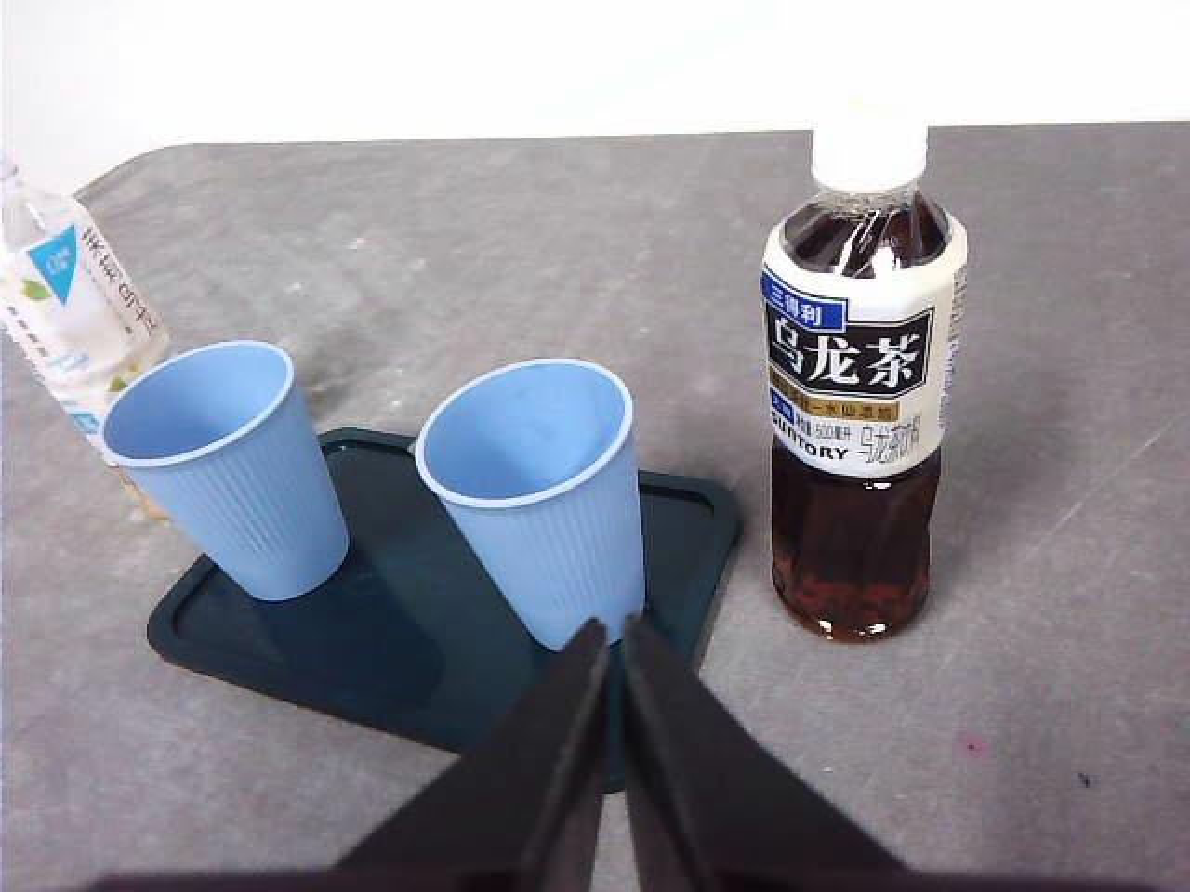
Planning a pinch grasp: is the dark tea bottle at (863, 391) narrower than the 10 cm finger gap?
Yep.
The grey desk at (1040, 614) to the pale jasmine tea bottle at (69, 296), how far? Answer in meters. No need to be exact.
0.46 m.
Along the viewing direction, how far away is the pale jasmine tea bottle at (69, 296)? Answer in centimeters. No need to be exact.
40 cm.
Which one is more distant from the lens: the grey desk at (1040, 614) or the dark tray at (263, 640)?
The dark tray.
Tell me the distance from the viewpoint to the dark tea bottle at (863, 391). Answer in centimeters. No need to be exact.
25 cm.
